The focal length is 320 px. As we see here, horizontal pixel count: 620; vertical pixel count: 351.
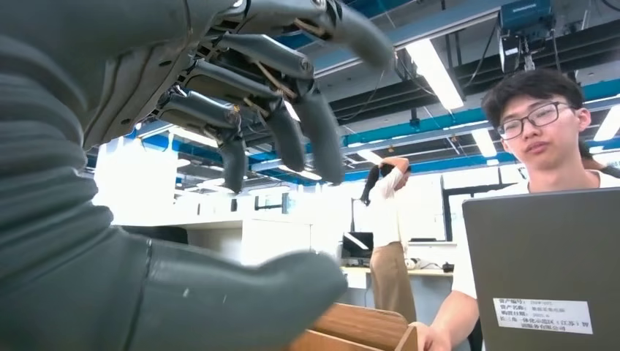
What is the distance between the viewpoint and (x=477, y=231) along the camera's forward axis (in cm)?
24.1

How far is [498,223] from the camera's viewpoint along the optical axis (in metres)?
0.236

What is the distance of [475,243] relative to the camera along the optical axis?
24.4cm
